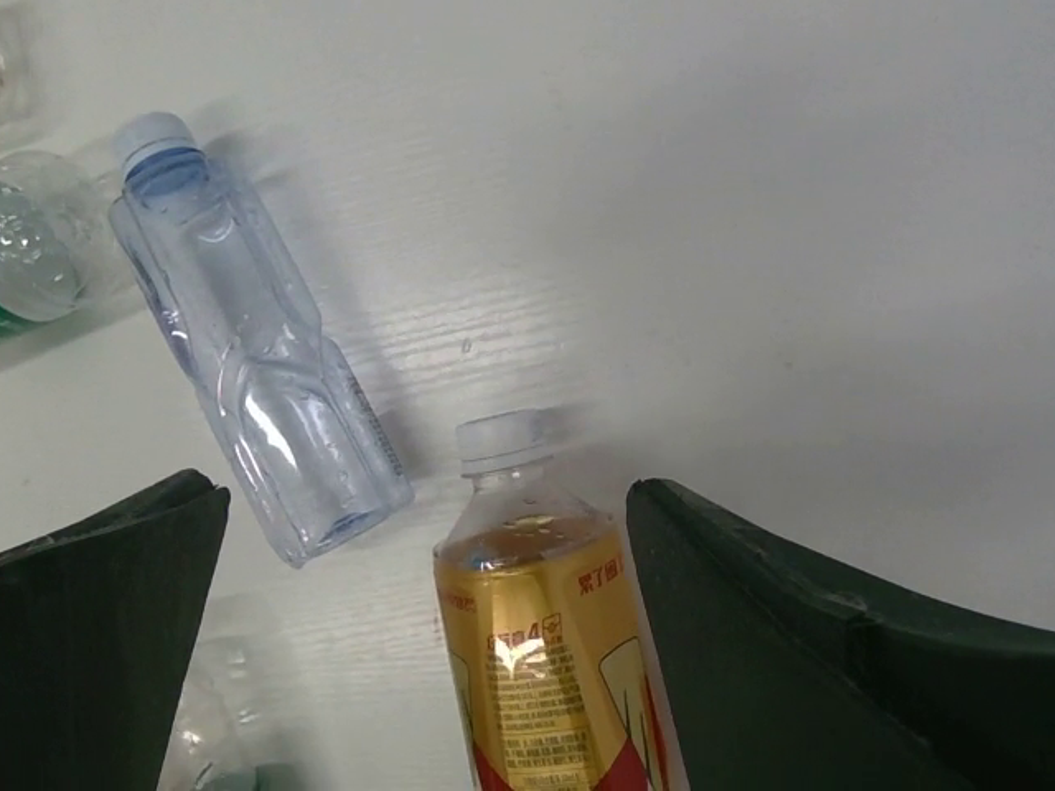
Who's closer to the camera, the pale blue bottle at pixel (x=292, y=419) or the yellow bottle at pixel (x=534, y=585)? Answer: The yellow bottle sits closer.
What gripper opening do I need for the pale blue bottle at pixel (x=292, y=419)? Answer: 5.7 centimetres wide.
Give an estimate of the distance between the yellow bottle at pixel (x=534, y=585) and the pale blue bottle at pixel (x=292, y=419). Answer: Roughly 11.4 centimetres in a straight line.
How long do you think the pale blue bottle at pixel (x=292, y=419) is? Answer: Probably 18.0 centimetres.
